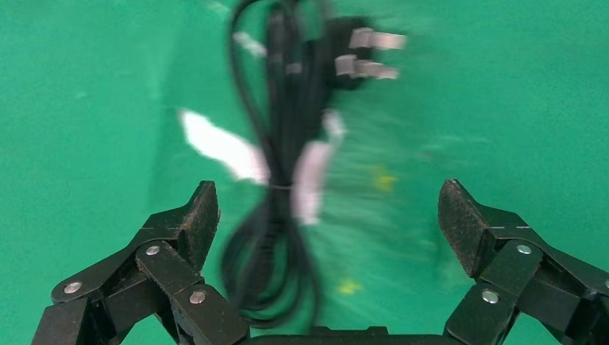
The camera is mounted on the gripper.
Q1. Say which is nearer to the lens: pixel (520, 138) or pixel (513, 248).
A: pixel (520, 138)
B: pixel (513, 248)
A1. B

Q2. What's the straight distance from pixel (520, 138) over to pixel (22, 225)?
A: 27 inches
B: 15 inches
A2. B

Q3. What's the distance to pixel (519, 29) from the camera position?
A: 16 inches
B: 7 inches
C: 11 inches
A3. B

Q4. How far is pixel (342, 209) from where the picture was taken?
A: 17 inches
B: 8 inches
A4. B

Q5. How far away does pixel (524, 113) sit from the point where this was shot?
A: 7 inches
B: 13 inches
A5. A

Q6. So how far away from us is pixel (22, 225) in this picture?
A: 11 inches
B: 24 inches
A6. A

